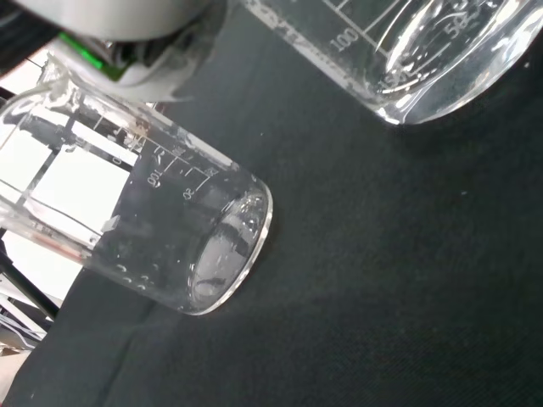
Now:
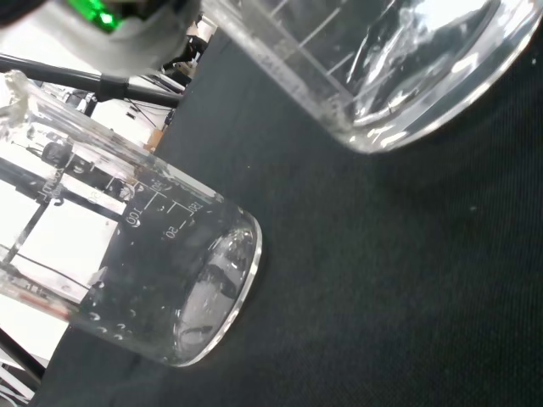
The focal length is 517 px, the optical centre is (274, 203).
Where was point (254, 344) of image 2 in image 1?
[263, 298]
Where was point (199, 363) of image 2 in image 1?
[212, 313]
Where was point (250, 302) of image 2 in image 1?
[261, 262]
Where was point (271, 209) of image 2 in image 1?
[280, 176]
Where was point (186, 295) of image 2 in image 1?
[200, 251]
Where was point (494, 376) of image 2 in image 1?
[471, 334]
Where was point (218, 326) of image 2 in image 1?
[230, 283]
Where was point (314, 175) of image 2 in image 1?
[323, 147]
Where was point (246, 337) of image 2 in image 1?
[256, 291]
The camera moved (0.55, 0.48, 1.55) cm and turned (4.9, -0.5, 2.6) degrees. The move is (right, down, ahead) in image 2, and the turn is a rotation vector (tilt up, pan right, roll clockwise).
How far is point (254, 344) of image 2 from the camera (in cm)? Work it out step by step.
Match in image 1: (263, 298)
Lens distortion: small
Without the rotation = (263, 298) rotated by (-4.9, 0.5, -2.6) degrees = (273, 345)
Shift in x = 273 - 254 = 19 px
Pixels from centre = 273 - 274 = -1 px
Depth = (focal length * move right - pixels from centre * move ahead) / shift = (517 * 0.55 - (-1) * 1.55) / 19 = (284.35 - (-1.55)) / 19 = 285.9 / 19 = 15.0 cm
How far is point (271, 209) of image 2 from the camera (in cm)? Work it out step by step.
Match in image 1: (280, 176)
Lens distortion: small
Without the rotation = (280, 176) rotated by (-4.9, 0.5, -2.6) degrees = (284, 220)
Shift in x = 284 - 271 = 13 px
Pixels from centre = 284 - 274 = 10 px
Depth = (focal length * move right - pixels from centre * move ahead) / shift = (517 * 0.55 - 10 * 1.55) / 13 = (284.35 - 15.5) / 13 = 268.85 / 13 = 20.7 cm
